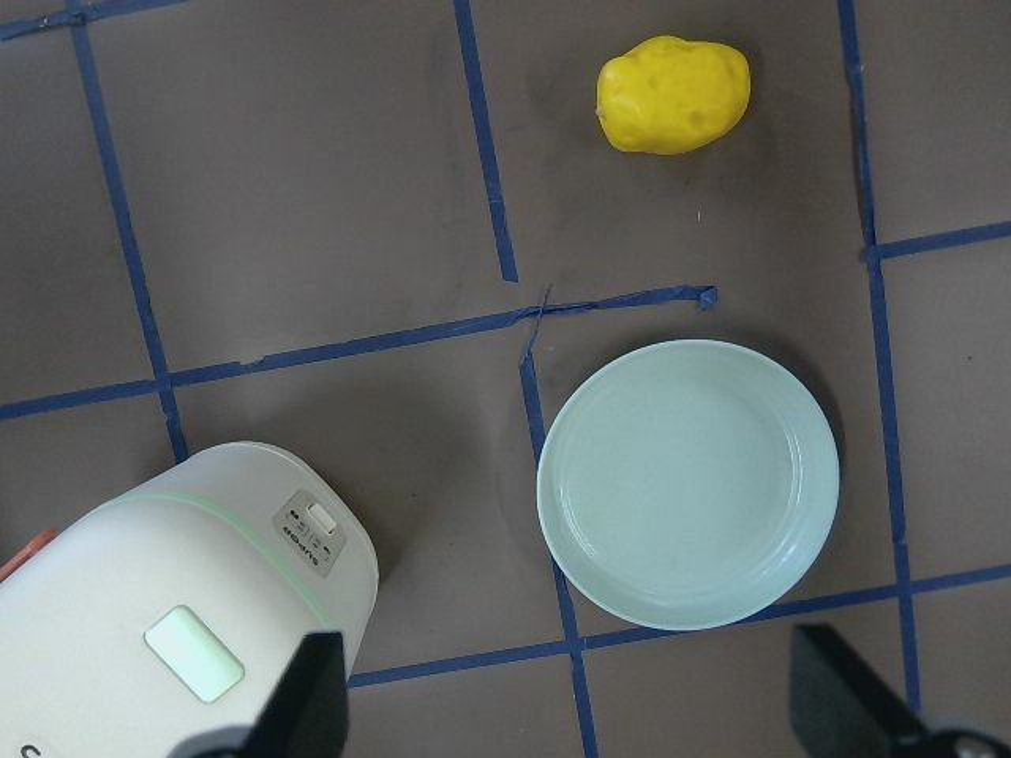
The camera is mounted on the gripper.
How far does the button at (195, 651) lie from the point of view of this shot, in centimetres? 32.8 cm
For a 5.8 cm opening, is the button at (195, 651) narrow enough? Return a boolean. true
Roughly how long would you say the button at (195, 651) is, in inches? 1.7 in
